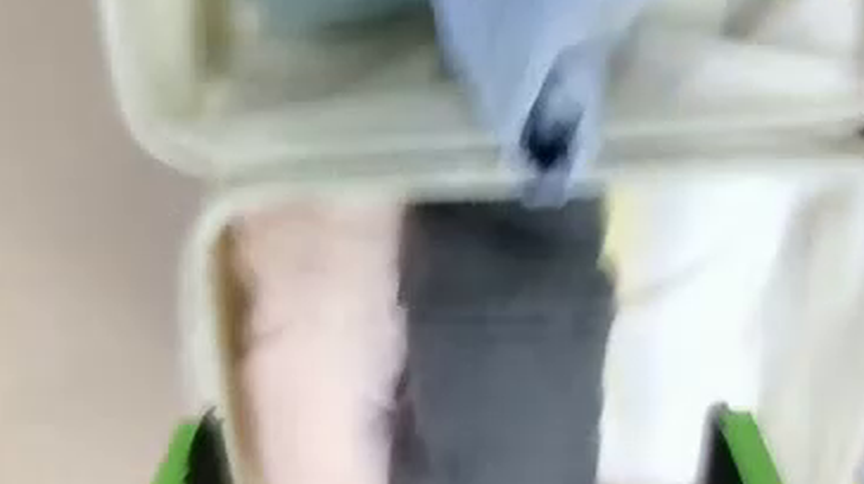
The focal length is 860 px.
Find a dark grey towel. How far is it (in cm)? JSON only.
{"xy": [506, 295], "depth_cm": 28.9}
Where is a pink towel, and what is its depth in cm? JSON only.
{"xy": [321, 359], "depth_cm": 34.9}
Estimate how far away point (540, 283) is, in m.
0.288
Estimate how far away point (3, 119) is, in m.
0.370
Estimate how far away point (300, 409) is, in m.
0.357
